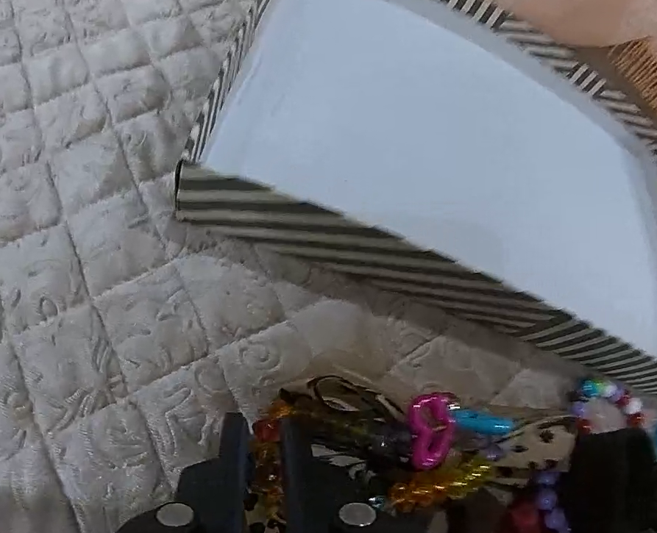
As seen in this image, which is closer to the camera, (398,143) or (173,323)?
(173,323)

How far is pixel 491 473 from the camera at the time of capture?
13.0 centimetres

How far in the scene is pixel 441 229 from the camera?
0.197 m

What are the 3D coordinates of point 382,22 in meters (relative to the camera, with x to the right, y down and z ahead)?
(0.039, -0.155, 0.259)

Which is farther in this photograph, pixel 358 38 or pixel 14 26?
pixel 358 38

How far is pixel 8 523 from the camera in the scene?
92 mm

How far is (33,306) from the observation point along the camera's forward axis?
0.125m

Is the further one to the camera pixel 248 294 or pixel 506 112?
pixel 506 112

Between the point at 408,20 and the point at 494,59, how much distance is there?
69mm

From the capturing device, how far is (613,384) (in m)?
0.203

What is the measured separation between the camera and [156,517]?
0.069 metres

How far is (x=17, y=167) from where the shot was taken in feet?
0.475

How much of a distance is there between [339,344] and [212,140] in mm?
94

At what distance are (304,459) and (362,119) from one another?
6.39 inches

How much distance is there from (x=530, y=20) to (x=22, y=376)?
463mm

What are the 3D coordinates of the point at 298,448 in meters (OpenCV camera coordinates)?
(-0.006, 0.042, 0.099)

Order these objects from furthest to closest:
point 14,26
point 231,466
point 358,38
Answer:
point 358,38
point 14,26
point 231,466

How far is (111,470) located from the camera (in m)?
0.112

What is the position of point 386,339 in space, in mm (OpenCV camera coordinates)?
(22, 27, 167)

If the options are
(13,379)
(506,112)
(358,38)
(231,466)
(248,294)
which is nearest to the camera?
(231,466)

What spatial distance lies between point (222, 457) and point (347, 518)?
3.3 centimetres

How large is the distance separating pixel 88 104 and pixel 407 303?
15.9 cm

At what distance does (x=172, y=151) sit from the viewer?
0.171 meters
